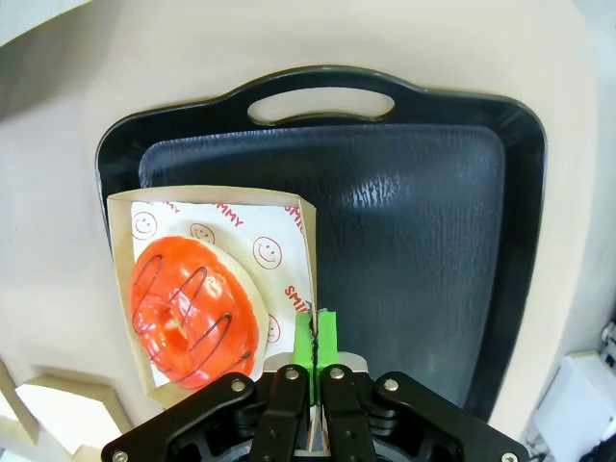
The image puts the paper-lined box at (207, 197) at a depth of 0.167 meters.
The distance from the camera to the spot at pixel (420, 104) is 0.187 meters.
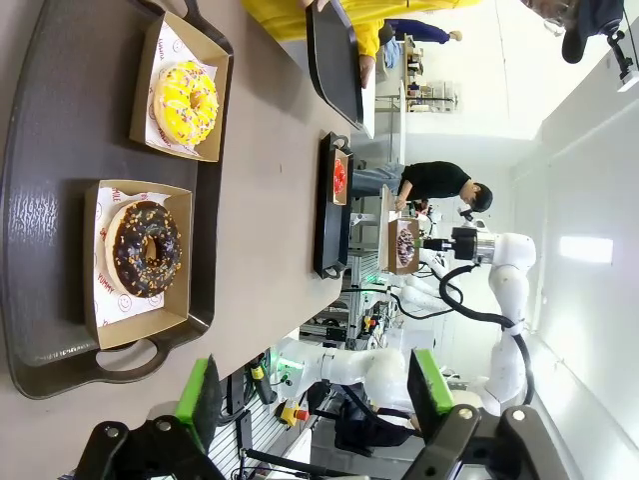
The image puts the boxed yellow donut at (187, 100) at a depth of 0.342 meters.
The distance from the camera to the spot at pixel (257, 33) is 0.540 meters.
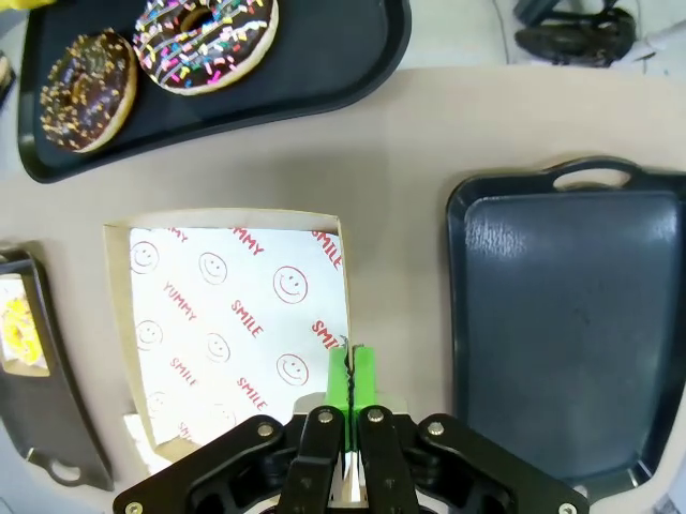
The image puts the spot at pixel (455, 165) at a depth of 0.324 meters.
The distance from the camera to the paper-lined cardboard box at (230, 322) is 0.176 meters.
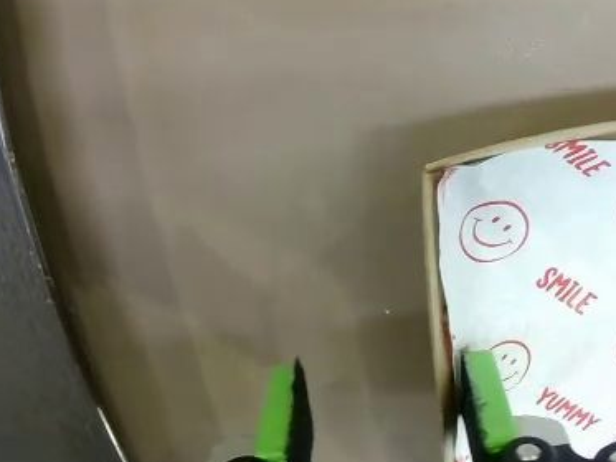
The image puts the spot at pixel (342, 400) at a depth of 0.175 meters.
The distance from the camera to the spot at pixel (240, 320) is 0.168 meters.
